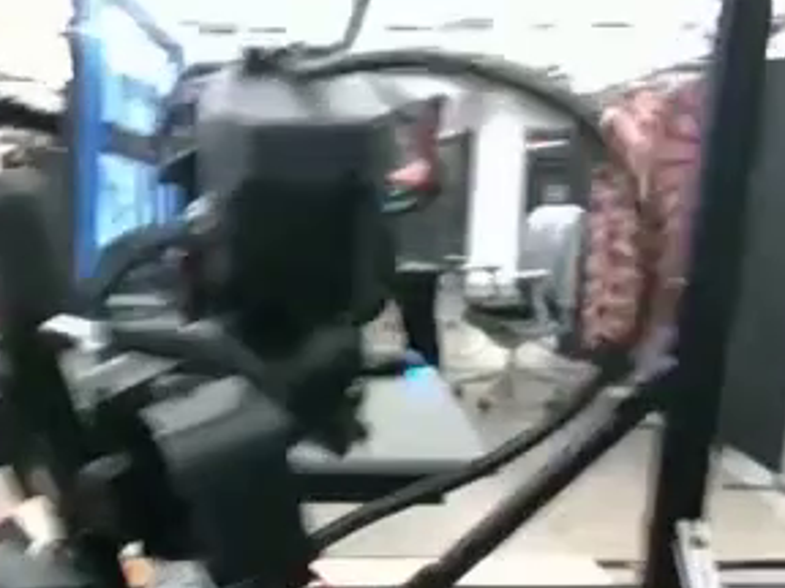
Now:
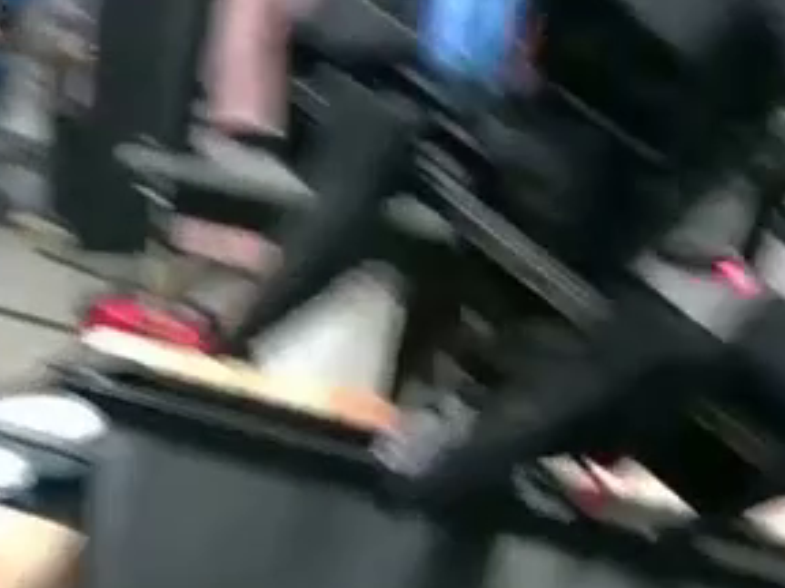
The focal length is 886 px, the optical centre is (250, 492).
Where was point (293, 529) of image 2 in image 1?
out of view
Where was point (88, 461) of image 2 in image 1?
out of view
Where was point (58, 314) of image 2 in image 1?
out of view
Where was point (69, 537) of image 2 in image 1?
out of view
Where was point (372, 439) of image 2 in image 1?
out of view
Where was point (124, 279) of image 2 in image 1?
out of view
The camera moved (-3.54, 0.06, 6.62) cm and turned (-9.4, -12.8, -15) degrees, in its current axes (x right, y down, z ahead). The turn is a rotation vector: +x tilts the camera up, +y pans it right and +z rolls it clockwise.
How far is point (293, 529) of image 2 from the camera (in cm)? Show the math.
In image 1: out of view, so can't triangulate
Estimated depth ≈ 61.6 cm
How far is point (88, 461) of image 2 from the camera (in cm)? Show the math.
In image 1: out of view, so can't triangulate
Estimated depth ≈ 64.0 cm
